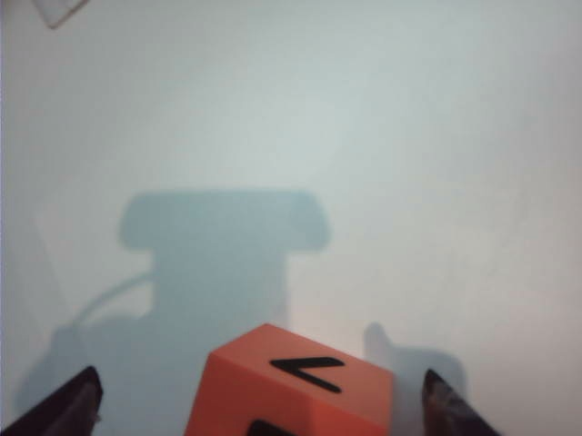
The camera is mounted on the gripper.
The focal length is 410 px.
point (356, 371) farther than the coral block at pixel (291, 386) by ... 3.1 cm
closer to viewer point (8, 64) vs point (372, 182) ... Point (372, 182)
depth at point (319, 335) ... 15.6 cm
